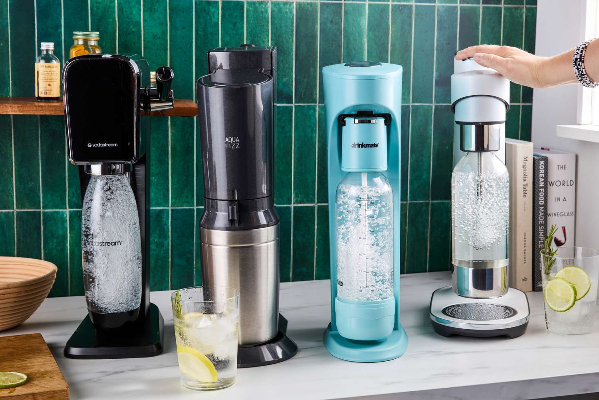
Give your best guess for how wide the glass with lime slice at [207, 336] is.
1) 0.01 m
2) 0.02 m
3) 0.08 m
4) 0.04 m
3

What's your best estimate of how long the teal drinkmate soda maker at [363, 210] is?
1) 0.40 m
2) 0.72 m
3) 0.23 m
1

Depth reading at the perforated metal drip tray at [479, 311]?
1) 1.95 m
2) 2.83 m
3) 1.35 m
3

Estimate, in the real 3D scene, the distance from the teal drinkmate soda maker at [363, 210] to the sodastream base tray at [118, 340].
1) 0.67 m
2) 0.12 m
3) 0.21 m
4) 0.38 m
4

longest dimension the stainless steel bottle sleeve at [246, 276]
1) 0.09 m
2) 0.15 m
2

